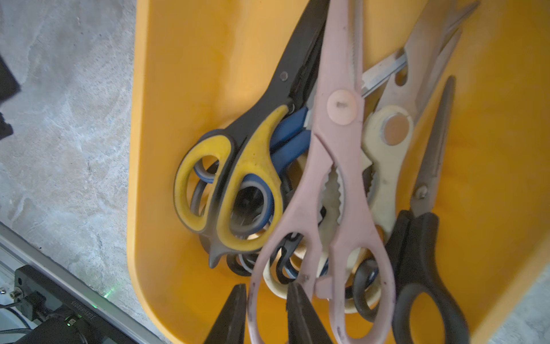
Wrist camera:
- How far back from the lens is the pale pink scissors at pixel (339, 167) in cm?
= 9.2
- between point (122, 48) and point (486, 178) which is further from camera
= point (122, 48)
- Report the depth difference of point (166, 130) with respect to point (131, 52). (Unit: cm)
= -5.3
